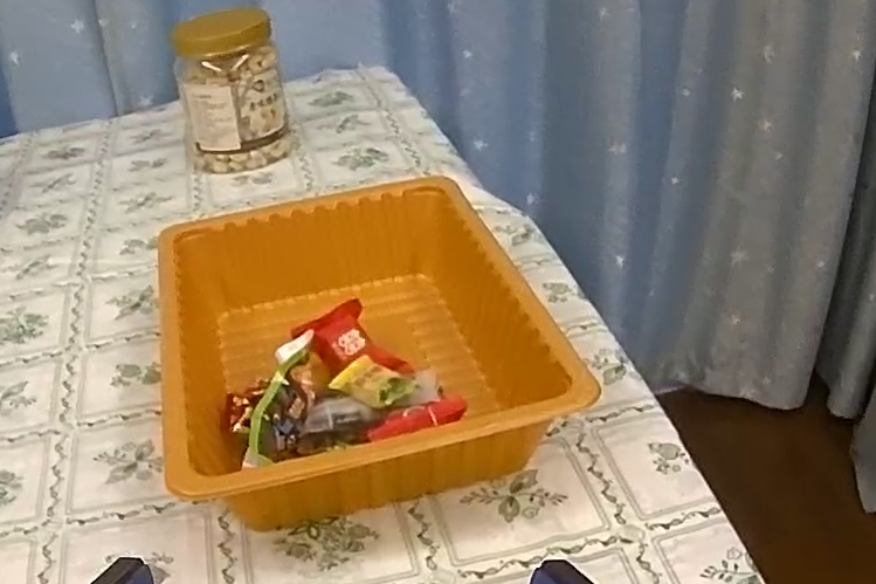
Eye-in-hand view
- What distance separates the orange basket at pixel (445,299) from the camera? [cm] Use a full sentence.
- The orange basket at pixel (445,299) has a depth from the camera of 61.0 centimetres.
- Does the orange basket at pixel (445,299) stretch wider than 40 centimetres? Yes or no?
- no
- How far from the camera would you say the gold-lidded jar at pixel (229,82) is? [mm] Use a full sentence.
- The gold-lidded jar at pixel (229,82) is at a depth of 772 millimetres.
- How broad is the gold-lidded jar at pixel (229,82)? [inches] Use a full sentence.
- To fit around the gold-lidded jar at pixel (229,82), the fingers should spread 3.7 inches.
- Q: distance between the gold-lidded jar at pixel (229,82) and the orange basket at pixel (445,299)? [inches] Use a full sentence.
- The vector from the gold-lidded jar at pixel (229,82) to the orange basket at pixel (445,299) has a length of 12.6 inches.
